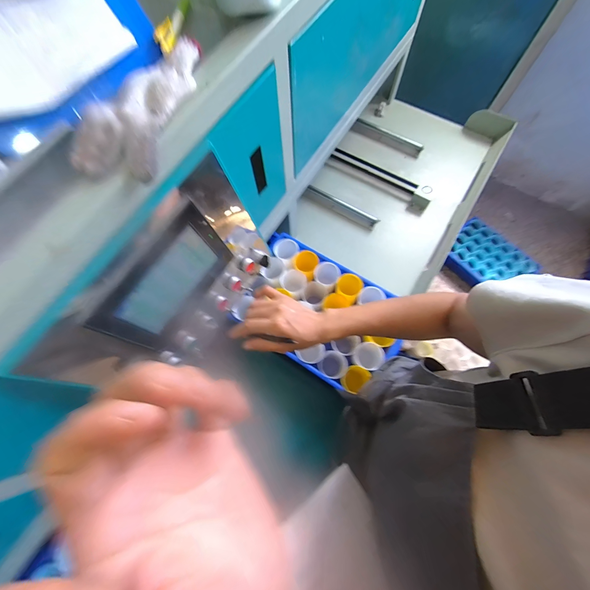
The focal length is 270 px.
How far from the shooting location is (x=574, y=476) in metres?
0.159

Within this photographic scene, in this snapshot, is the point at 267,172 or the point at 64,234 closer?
the point at 64,234

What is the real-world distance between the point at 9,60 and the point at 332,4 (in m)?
0.464

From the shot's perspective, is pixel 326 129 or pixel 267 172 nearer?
pixel 267 172

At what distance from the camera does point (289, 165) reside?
0.633 metres

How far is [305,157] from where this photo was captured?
2.239ft

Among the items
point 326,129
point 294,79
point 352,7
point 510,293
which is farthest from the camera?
point 326,129

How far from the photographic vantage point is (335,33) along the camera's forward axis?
516mm

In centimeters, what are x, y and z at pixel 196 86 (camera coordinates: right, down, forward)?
(-12.2, -25.7, 33.7)

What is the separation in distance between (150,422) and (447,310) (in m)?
0.381

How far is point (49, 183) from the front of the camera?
30.2 centimetres

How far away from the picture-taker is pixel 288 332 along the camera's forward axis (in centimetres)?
38.7

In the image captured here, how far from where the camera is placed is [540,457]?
175 mm

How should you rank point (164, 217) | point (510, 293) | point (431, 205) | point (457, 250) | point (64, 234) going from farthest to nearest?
1. point (457, 250)
2. point (431, 205)
3. point (164, 217)
4. point (64, 234)
5. point (510, 293)

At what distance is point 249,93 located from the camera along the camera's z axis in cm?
40.4

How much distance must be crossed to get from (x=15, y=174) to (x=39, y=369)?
0.215m

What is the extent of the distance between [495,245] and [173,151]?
1594 millimetres

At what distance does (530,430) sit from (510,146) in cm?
209.3

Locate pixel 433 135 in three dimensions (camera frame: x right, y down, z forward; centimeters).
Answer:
(52.4, -60.4, 104.1)

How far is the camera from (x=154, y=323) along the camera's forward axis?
0.401 metres

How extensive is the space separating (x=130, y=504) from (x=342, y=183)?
99.0 centimetres

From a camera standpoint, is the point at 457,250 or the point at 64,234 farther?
the point at 457,250

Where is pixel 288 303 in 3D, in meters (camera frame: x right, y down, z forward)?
(-0.010, 0.013, 0.413)
